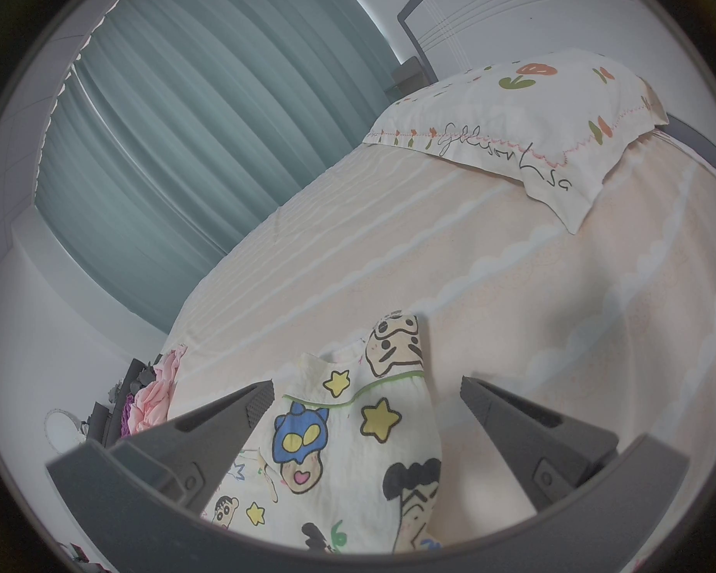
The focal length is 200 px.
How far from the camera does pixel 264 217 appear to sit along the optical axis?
1.216m

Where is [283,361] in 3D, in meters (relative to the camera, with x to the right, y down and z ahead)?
(-0.079, 0.079, 0.199)

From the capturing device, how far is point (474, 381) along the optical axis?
79 mm

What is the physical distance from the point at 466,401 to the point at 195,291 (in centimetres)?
147.1

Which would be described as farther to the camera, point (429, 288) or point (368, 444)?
point (429, 288)

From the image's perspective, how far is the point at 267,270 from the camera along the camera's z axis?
16.01 inches

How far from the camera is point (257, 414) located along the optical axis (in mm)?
77

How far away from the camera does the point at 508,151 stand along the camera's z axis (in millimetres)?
132

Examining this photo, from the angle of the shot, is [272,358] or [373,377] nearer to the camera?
[373,377]

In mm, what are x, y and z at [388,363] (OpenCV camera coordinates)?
(17, 45, 110)

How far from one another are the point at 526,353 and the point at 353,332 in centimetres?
12.7

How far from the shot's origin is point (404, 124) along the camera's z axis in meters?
0.377

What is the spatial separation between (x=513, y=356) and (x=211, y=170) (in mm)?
1517

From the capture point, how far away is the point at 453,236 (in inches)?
6.62

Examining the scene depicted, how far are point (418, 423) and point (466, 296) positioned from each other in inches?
3.46

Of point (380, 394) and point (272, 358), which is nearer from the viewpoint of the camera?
point (380, 394)

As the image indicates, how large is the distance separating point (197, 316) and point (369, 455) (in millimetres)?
796

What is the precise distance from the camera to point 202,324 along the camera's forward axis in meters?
0.502

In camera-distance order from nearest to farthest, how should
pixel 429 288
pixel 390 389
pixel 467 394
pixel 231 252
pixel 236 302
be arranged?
pixel 467 394
pixel 390 389
pixel 429 288
pixel 236 302
pixel 231 252

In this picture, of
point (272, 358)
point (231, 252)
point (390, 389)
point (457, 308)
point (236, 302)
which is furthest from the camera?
point (231, 252)

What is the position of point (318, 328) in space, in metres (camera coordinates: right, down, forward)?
(-0.040, 0.042, 0.199)

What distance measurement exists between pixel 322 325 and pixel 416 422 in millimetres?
132

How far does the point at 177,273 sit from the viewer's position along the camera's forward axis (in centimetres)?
134.6
